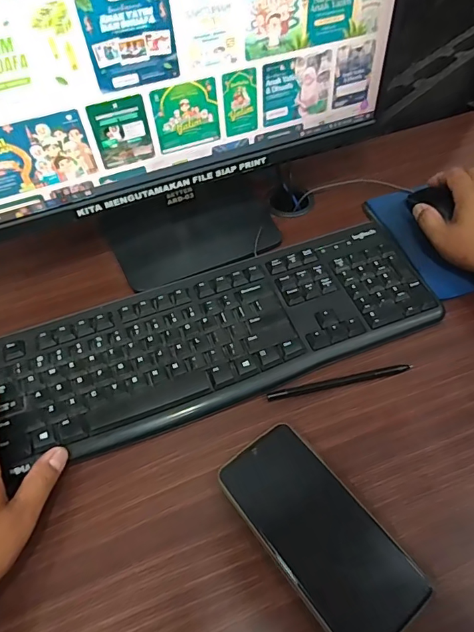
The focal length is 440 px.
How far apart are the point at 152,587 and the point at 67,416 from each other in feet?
0.511

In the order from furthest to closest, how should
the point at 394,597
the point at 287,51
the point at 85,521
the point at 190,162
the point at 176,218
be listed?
the point at 176,218, the point at 190,162, the point at 287,51, the point at 85,521, the point at 394,597

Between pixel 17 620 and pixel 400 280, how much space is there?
0.441 m

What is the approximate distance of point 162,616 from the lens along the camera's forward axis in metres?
0.311

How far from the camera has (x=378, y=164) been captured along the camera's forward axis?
0.622 metres

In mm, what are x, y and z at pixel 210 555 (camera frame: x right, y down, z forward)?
(-20, 182, 331)

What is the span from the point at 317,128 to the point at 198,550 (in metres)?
0.443

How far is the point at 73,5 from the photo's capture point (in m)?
0.339

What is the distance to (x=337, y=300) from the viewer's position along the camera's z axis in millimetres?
447

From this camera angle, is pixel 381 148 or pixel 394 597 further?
pixel 381 148

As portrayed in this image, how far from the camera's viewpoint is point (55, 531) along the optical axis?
348 mm

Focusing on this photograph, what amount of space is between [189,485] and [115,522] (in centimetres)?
6.4

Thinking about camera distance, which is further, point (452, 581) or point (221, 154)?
point (221, 154)

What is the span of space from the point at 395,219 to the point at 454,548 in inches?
14.17

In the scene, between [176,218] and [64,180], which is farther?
[176,218]

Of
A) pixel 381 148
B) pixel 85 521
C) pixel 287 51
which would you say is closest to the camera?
pixel 85 521

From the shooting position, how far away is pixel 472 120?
2.204ft

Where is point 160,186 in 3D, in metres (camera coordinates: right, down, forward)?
(-0.082, -0.138, 0.477)

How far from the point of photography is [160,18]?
0.367 m

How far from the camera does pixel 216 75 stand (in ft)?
1.371

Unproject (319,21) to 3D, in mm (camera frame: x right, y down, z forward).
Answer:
(78, -278, 417)

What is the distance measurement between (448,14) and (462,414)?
0.523 metres

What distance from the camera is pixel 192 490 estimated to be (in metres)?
0.362
